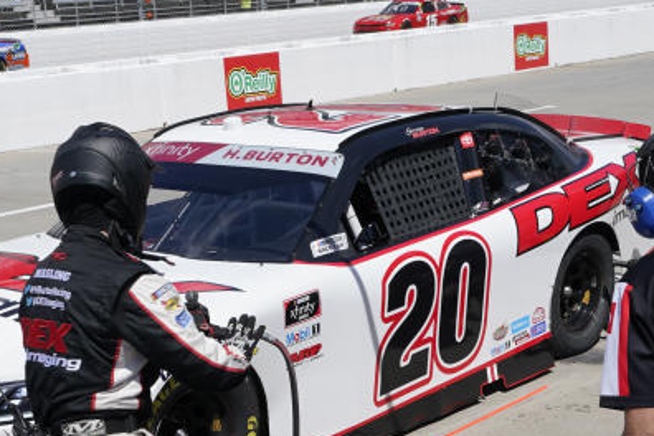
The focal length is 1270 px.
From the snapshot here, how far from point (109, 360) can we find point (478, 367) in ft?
10.5

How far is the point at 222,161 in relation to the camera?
637cm

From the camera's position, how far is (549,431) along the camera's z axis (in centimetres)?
638

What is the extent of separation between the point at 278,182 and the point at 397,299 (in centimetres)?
82

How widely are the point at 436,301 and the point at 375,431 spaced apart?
2.35ft

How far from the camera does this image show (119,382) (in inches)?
147

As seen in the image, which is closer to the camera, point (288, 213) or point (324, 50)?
point (288, 213)

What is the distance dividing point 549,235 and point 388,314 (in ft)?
4.79

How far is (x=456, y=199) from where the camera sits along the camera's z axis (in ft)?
21.5

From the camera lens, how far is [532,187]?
7.05 m

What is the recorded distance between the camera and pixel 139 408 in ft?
12.6

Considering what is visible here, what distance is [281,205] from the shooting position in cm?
602

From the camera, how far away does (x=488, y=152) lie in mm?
6949

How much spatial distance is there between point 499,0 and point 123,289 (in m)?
37.4

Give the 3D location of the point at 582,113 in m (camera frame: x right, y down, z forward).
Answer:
(3.84, -1.57, 19.09)

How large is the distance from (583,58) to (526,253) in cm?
2251

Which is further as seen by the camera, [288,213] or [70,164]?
[288,213]

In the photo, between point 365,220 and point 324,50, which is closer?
point 365,220

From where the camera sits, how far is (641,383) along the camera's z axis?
295 centimetres

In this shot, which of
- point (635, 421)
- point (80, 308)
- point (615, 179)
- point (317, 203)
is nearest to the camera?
point (635, 421)

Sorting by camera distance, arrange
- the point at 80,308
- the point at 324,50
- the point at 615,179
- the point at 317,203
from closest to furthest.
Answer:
1. the point at 80,308
2. the point at 317,203
3. the point at 615,179
4. the point at 324,50

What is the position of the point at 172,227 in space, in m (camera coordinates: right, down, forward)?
(-0.74, 0.05, 6.08)

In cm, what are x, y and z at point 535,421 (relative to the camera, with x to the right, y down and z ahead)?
(109, 106, 652)
